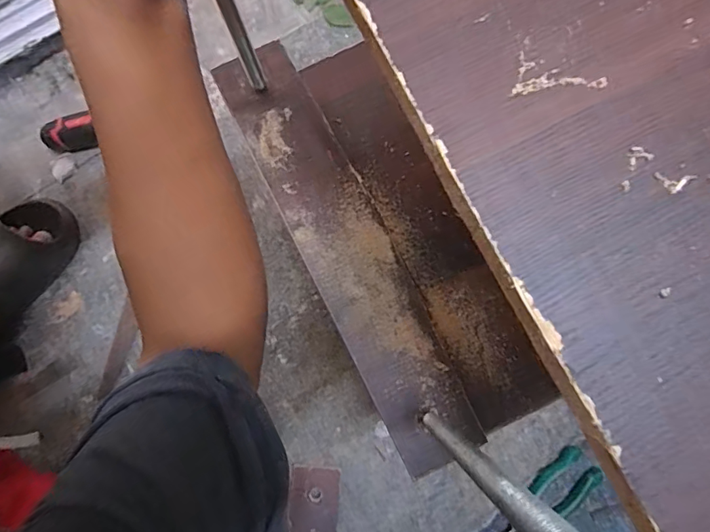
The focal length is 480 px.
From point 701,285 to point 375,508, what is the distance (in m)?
0.623

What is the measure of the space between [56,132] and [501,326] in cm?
71.8

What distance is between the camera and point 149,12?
219mm

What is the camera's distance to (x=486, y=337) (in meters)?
0.439

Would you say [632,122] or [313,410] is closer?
[632,122]

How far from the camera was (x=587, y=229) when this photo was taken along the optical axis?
153 millimetres

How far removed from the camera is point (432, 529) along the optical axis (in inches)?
26.15

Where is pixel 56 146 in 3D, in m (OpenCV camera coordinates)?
(-0.470, -0.189, 0.751)

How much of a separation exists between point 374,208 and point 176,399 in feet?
0.721

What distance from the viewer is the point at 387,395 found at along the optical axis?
388 millimetres

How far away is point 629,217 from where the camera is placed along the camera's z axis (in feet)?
0.501

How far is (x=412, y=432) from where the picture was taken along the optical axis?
0.384 meters

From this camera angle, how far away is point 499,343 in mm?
437

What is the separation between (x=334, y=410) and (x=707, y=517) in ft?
1.940

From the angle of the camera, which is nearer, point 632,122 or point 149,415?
point 632,122

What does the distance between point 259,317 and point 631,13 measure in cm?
26.9

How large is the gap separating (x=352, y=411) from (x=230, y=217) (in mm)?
479

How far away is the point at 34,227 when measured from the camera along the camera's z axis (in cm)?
72.2

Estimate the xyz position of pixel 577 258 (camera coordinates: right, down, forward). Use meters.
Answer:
(0.071, -0.002, 0.152)

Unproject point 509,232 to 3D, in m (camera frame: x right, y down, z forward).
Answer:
(0.050, -0.011, 0.154)

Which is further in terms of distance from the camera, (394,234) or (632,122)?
(394,234)

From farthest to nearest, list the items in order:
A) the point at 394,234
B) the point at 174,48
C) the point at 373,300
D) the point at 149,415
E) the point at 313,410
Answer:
the point at 313,410, the point at 394,234, the point at 373,300, the point at 149,415, the point at 174,48

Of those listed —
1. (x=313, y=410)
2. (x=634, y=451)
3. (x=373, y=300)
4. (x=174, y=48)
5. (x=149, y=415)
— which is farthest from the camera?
(x=313, y=410)
